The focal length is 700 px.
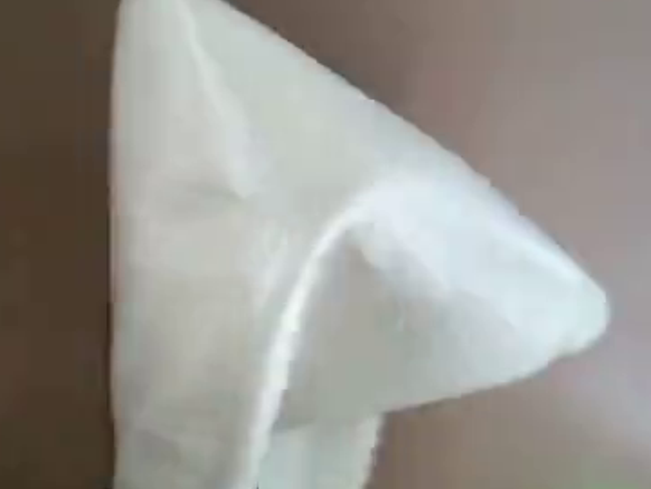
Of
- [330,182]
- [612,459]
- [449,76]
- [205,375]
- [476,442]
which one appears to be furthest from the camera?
[612,459]

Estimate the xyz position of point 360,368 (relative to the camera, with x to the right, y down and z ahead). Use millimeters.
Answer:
(9, 32, 184)

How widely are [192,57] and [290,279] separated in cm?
5.1

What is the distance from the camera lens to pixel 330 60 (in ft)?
0.861

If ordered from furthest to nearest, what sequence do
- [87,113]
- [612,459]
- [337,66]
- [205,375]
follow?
[612,459] > [337,66] > [87,113] > [205,375]

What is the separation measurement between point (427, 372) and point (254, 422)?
0.071m

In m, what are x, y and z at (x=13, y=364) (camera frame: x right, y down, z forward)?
(-0.096, 0.037, 0.205)

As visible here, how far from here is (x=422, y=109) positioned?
11.97 inches

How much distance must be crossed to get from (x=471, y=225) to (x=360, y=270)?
0.106 feet

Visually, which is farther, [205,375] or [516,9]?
[516,9]

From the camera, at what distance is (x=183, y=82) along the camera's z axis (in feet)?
0.471

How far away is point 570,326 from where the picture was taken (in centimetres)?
20.9

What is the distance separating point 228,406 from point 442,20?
0.219 meters

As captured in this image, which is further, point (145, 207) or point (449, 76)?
point (449, 76)

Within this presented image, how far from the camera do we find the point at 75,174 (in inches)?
8.05

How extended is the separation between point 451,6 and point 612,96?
0.516 ft

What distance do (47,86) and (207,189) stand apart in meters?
0.082

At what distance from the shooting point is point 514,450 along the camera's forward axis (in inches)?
17.72

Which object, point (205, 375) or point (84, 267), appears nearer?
point (205, 375)

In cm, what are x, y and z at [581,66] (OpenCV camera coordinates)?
(13.1, -9.2, 38.4)

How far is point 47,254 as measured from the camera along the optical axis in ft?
0.671

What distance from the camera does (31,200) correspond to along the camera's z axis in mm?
197

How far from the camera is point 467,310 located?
18.4 cm
